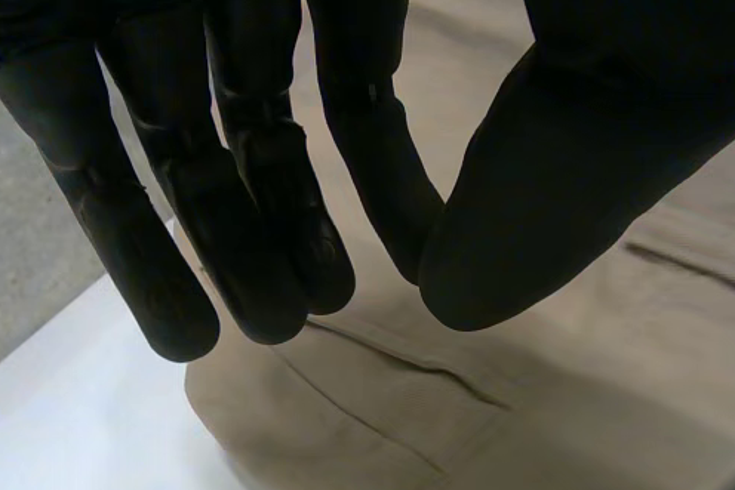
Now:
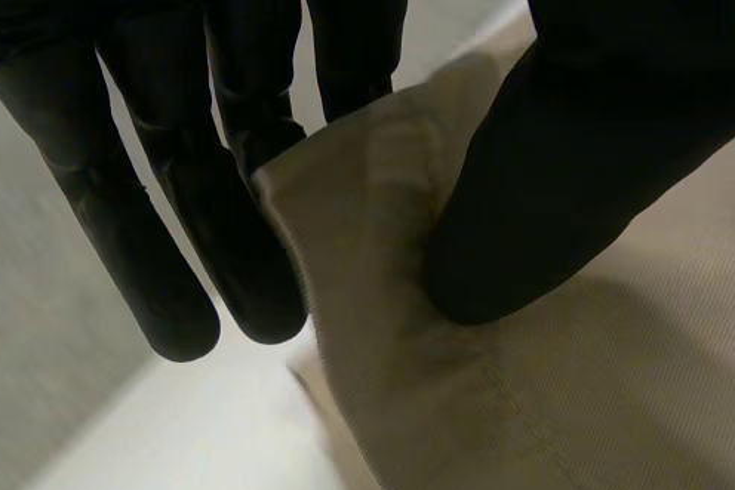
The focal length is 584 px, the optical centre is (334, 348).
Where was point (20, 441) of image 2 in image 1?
out of view
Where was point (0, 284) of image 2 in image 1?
out of view
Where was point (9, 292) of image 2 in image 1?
out of view
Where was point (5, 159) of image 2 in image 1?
out of view
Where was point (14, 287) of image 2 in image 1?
out of view
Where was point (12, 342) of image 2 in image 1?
out of view
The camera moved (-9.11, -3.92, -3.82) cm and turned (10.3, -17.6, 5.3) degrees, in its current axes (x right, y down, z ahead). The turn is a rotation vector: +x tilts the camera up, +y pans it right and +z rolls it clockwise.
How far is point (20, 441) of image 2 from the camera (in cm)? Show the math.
In image 1: out of view, so can't triangulate
Estimated depth ≈ 58.2 cm
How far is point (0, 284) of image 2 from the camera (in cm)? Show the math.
In image 1: out of view, so can't triangulate
Estimated depth ≈ 57.3 cm
